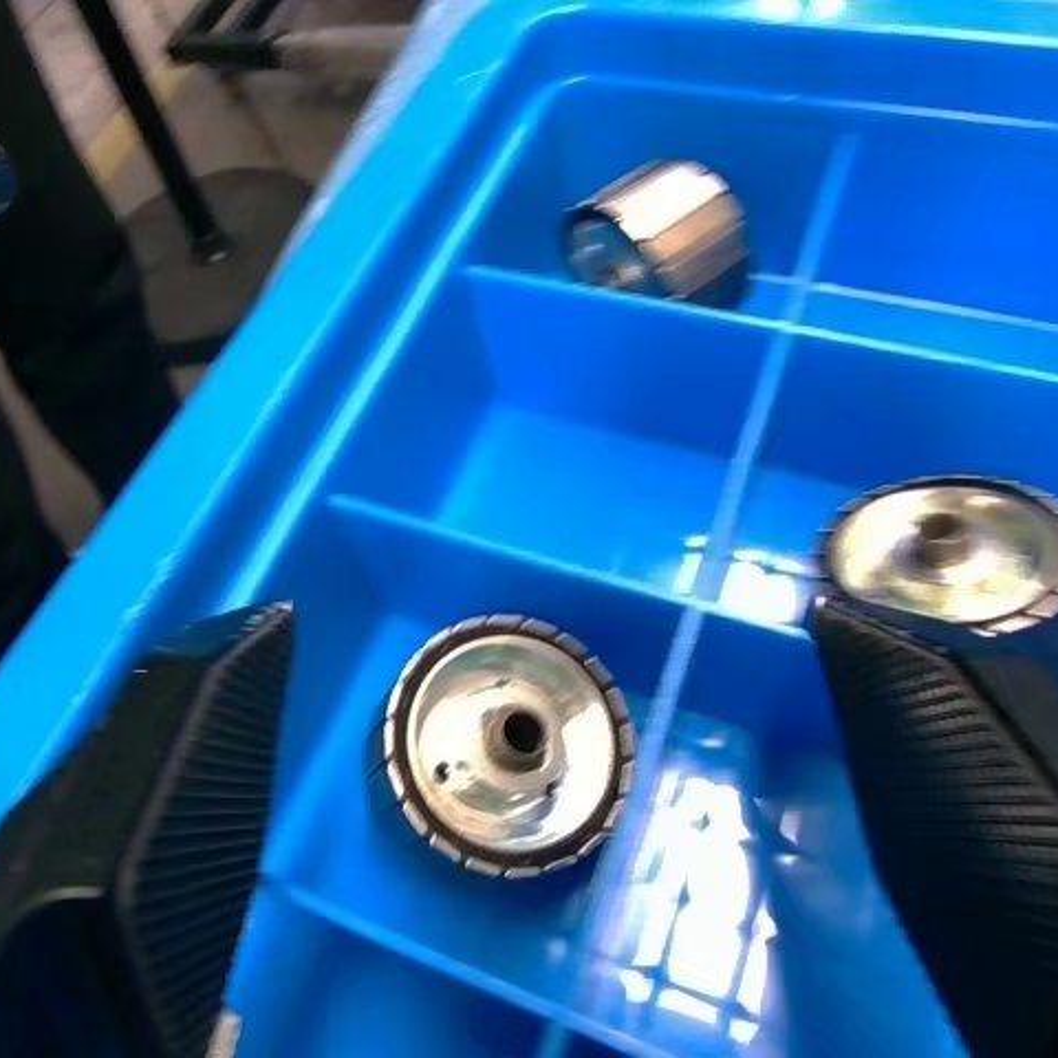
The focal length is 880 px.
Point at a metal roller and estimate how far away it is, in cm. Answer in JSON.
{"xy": [660, 232], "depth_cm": 15.0}
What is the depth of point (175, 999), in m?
0.068
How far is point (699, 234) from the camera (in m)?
0.151
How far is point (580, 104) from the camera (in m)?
0.168
